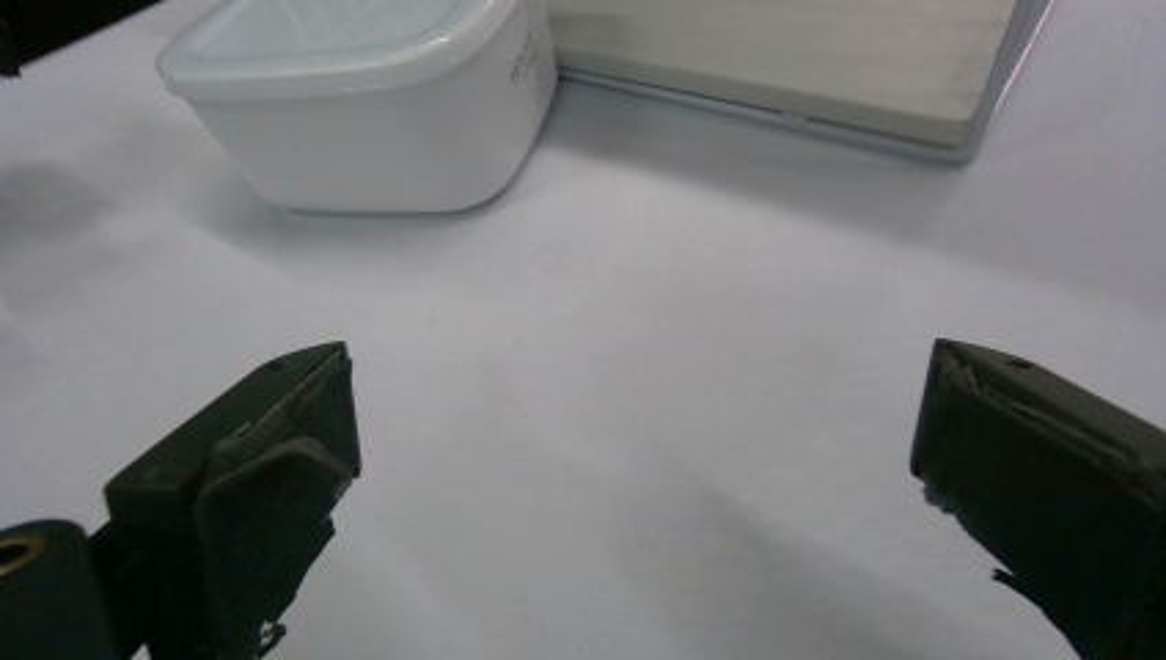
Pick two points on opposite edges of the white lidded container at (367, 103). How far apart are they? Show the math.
Actual size ≈ 12.6 cm
Opposite edges: (191, 105), (548, 105)
Size in pixels = 548 − 191 = 357 px
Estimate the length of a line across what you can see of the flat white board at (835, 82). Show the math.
Actual size ≈ 15.2 cm
Opposite edges: (595, 82), (1010, 82)
Size in pixels = 1010 − 595 = 415 px
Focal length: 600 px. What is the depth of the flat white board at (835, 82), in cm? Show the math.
Depth = focal length × actual size / size in pixels = 600 × 15.2 / 415 = 22.0 cm
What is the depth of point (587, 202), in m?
0.217
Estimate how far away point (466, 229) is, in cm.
22.0
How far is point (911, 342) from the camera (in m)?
0.158
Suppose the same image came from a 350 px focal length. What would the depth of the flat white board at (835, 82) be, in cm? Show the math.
Depth = focal length × actual size / size in pixels = 350 × 15.2 / 415 = 12.8 cm
